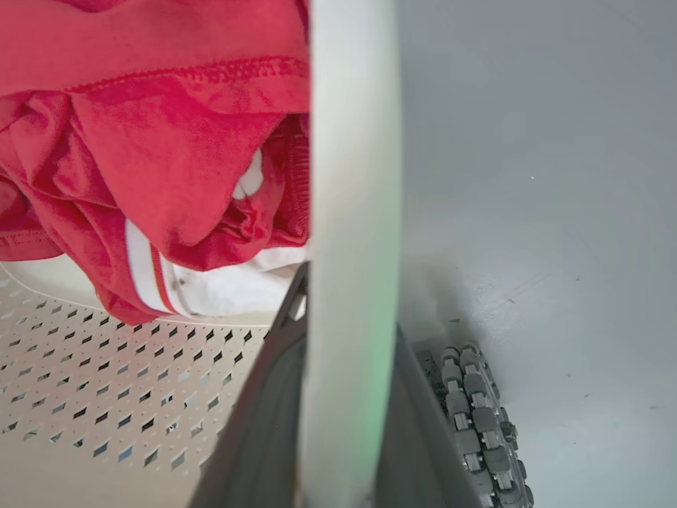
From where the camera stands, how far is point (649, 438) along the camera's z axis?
47.5 centimetres

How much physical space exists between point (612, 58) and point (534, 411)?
42.0 centimetres

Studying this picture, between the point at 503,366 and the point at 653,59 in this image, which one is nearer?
the point at 653,59

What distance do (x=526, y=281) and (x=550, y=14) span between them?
10.90 inches

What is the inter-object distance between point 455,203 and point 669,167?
21.0cm

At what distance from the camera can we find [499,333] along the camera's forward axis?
47.1 cm

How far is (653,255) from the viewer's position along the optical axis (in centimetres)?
40.4

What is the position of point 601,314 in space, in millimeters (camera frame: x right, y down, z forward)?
(304, 70, 437)

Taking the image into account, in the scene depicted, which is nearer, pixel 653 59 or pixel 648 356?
pixel 653 59

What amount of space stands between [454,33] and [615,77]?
6.31 inches

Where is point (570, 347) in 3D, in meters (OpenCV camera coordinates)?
(0.280, 0.114, 0.458)

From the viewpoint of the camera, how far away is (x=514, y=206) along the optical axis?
1.377 feet

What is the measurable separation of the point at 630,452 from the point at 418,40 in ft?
1.891

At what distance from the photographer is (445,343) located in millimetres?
492

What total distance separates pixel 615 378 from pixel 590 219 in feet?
0.678

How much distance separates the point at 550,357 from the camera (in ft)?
1.532

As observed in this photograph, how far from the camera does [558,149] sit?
1.282ft

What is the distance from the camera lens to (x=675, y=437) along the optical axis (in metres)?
0.468

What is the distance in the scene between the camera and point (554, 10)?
0.355 metres

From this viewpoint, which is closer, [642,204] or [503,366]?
[642,204]

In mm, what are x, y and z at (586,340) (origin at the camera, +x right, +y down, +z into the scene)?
(295, 103, 451)
